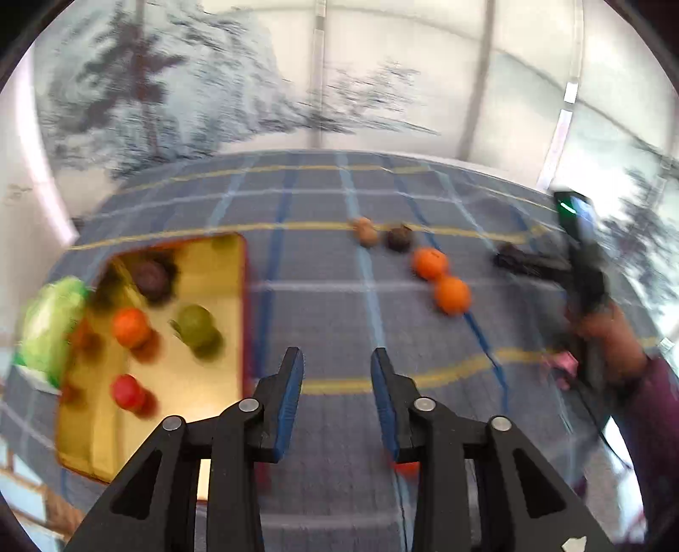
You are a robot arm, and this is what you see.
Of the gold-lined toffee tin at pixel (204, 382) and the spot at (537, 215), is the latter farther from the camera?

yes

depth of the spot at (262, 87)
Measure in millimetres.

525 mm

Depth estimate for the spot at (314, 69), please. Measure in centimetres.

51.6 cm

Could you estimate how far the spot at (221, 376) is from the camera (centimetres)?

19.5 cm

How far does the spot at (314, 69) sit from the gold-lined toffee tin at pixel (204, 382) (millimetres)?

741 mm

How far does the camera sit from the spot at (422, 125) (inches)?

25.9 in

